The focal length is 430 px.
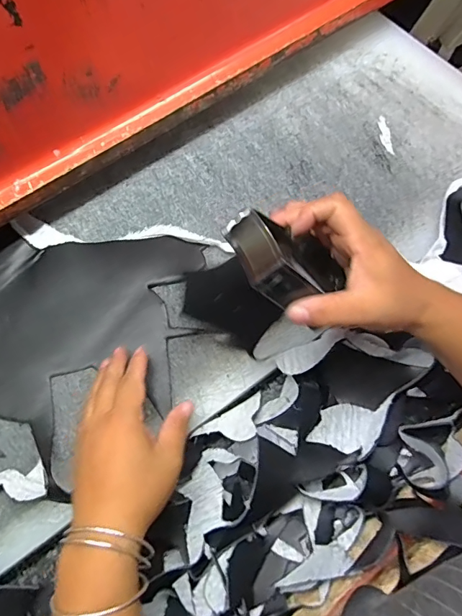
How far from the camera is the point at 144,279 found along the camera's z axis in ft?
1.504

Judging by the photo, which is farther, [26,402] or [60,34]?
[26,402]

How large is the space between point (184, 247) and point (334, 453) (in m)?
0.250

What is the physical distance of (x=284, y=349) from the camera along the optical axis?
43.8 centimetres

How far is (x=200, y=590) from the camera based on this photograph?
378 mm

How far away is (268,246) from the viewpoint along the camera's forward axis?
312mm

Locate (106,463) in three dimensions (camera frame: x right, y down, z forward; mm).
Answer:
(-93, 113, 325)

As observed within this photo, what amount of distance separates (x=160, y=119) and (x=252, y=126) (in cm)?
13.3

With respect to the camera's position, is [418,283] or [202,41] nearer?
[418,283]

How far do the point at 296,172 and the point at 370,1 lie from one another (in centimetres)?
25.0

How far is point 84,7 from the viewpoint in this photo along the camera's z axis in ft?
1.040

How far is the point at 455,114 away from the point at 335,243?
1.132 feet

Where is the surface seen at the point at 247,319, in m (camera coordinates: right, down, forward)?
(0.015, 0.009, 0.424)

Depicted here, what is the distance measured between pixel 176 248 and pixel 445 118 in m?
0.383

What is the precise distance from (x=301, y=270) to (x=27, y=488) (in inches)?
12.16

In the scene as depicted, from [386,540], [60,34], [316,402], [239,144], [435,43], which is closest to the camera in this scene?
[60,34]

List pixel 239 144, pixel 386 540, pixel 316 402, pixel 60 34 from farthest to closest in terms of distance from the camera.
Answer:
pixel 239 144
pixel 316 402
pixel 386 540
pixel 60 34

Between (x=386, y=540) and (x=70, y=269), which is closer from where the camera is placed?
(x=386, y=540)

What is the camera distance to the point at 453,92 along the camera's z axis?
0.560m

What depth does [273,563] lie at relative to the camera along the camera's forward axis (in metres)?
0.394

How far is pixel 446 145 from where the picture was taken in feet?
1.749

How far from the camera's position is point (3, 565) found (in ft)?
1.233

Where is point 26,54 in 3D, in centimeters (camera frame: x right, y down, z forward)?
(-16.5, -20.5, 32.1)
